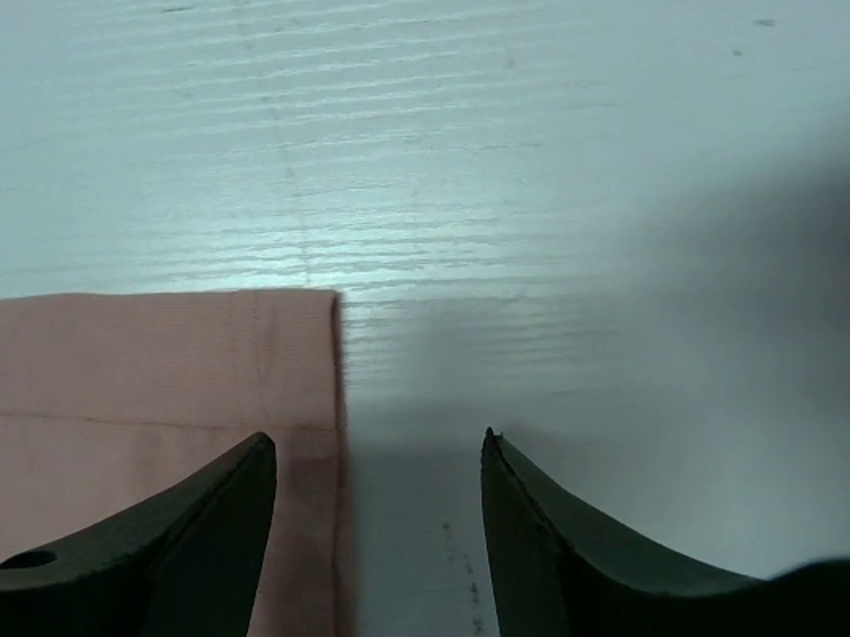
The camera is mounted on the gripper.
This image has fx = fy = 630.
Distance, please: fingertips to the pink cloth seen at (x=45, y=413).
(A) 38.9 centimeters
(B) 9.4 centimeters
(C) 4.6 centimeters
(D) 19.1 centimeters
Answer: (B)
